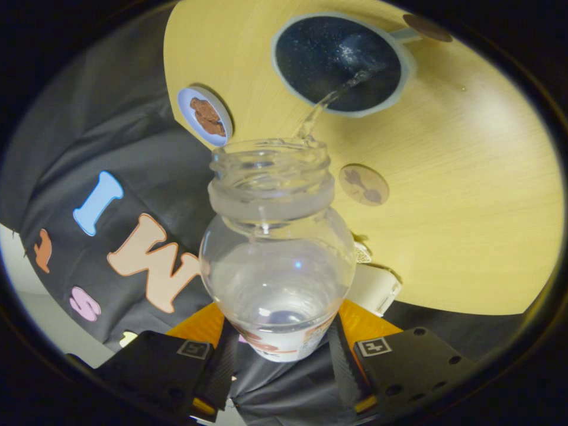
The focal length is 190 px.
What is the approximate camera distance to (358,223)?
41.1cm

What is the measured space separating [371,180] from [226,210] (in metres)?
0.268

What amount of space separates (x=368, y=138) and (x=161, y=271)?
77.4 cm

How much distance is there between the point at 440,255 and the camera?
28.9cm

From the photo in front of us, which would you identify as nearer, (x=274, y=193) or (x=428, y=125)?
(x=274, y=193)

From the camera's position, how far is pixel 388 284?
39.0cm

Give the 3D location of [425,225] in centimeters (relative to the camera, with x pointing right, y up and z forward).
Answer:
(24.3, -2.1, 26.8)

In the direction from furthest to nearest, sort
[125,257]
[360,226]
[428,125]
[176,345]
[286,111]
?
[125,257] > [360,226] > [286,111] > [428,125] > [176,345]

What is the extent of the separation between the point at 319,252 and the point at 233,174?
0.045m

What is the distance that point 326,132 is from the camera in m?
0.264

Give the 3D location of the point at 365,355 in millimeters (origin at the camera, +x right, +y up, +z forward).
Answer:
(35, -70, 55)

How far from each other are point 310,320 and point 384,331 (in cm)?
4.9

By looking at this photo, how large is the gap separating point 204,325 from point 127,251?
731 millimetres

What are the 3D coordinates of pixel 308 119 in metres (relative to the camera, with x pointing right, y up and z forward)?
(0.037, 0.164, 0.260)

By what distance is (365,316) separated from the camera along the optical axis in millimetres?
94

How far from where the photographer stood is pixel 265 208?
61 mm

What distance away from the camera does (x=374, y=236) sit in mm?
412

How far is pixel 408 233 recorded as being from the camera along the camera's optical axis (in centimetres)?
32.0

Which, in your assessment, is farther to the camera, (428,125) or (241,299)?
(428,125)

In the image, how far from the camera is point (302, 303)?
0.069 m

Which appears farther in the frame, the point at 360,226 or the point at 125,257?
the point at 125,257

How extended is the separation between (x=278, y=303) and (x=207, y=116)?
0.472m

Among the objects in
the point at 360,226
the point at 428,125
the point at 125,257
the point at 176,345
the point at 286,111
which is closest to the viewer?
the point at 176,345
